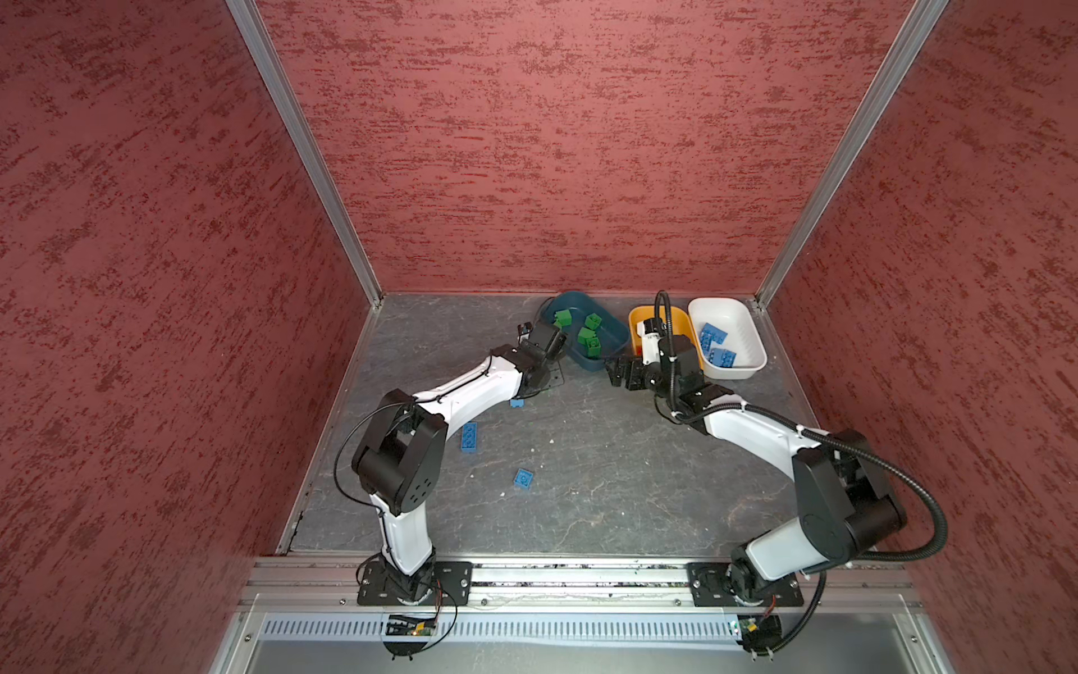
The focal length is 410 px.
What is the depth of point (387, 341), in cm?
113.3
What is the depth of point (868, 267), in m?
0.87
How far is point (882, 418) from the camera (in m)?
0.83
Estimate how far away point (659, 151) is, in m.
0.92
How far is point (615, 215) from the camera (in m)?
1.05
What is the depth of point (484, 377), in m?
0.60
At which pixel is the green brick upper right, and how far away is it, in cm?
(586, 336), 110.6 cm
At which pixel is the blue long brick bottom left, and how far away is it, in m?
(523, 478), 0.875 m
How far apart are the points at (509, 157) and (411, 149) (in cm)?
22.2
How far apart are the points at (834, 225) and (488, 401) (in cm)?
92.5
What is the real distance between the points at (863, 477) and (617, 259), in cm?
79.7
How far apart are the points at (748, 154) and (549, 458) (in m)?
0.82
